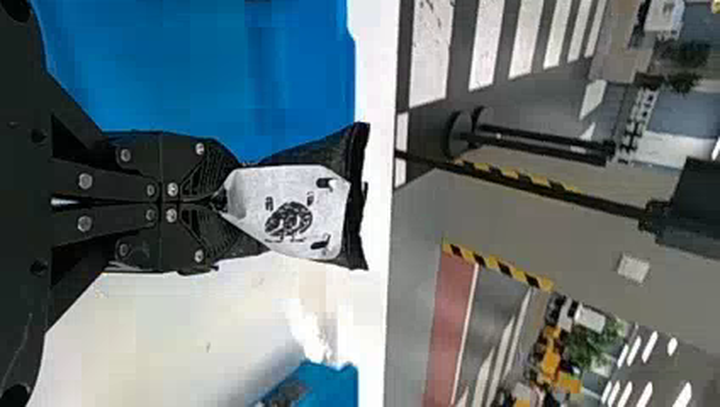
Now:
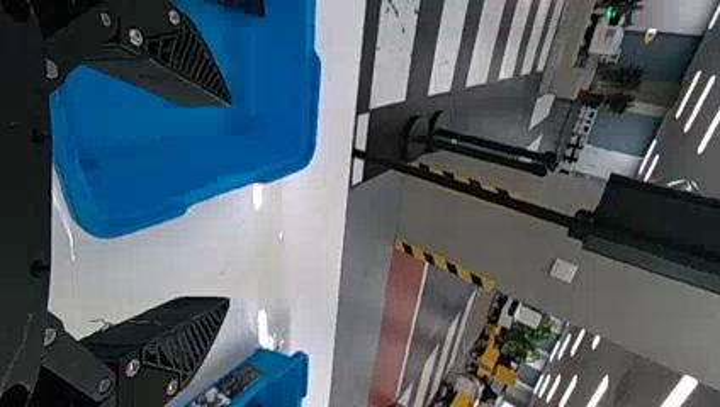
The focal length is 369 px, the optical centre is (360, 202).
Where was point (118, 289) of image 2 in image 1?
[154, 304]
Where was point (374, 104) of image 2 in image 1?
[413, 103]
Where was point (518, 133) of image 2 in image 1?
[568, 123]
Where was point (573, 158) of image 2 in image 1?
[631, 146]
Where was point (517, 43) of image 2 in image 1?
[562, 27]
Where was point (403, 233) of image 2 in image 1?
[450, 235]
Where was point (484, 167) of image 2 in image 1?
[534, 160]
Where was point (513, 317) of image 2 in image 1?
[574, 320]
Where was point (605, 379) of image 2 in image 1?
[686, 387]
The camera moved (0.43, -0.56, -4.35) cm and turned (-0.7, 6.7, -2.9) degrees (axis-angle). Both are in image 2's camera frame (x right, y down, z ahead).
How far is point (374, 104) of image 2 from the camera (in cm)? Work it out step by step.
Match in image 1: (413, 103)
Lens distortion: small
Corrected for the turn = (413, 103) rotated by (0.7, -6.7, 2.9) degrees = (375, 101)
Disparity in y = 101 - 104 = -3 px, too small to triangulate
Depth by eye ≈ 206.1 cm
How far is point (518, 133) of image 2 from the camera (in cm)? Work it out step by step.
Match in image 1: (568, 123)
Lens distortion: small
Corrected for the turn = (568, 123) rotated by (0.7, -6.7, 2.9) degrees = (518, 132)
Disparity in y = 132 - 133 = -1 px, too small to triangulate
Depth by eye ≈ 574.1 cm
